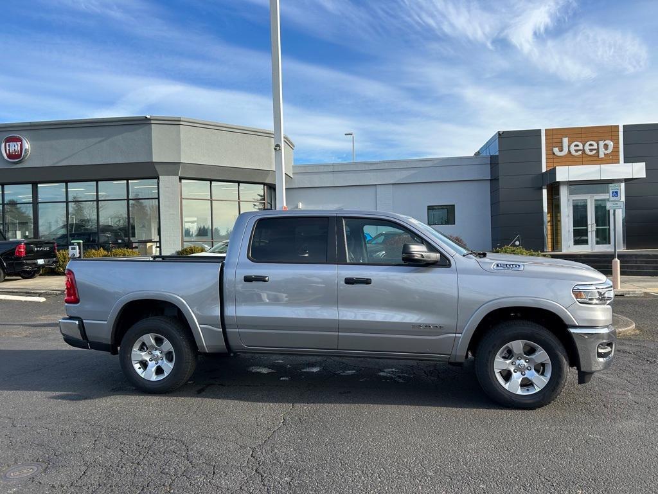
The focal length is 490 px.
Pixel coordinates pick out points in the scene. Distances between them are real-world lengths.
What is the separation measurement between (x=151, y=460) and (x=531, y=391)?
3322 mm

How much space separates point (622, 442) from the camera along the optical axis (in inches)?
153

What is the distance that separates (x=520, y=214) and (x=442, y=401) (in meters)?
19.4

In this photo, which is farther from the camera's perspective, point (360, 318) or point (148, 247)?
point (148, 247)

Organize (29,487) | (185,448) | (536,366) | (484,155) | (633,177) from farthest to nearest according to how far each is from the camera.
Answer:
(484,155) > (633,177) > (536,366) > (185,448) > (29,487)

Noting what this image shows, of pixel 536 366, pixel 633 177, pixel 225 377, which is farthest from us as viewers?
pixel 633 177

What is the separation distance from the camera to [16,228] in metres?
21.8

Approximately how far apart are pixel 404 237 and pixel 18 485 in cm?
370

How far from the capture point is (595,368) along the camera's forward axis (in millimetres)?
4480

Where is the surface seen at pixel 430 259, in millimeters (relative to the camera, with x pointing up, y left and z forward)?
(-116, -940, 4582)

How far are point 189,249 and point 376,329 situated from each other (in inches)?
580

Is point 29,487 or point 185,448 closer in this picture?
point 29,487

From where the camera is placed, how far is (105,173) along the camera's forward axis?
20.2 m

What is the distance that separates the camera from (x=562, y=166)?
2106cm

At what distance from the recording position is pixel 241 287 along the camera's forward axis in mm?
4973

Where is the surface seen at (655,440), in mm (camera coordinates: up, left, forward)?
(-1535, -2584, 3908)

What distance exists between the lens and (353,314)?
477cm

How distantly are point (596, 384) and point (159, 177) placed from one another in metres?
18.3

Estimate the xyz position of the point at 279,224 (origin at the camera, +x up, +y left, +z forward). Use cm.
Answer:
(23, 52, 518)

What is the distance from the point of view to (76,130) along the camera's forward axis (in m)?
19.7

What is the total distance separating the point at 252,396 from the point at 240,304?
0.97 meters

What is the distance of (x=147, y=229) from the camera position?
21031mm
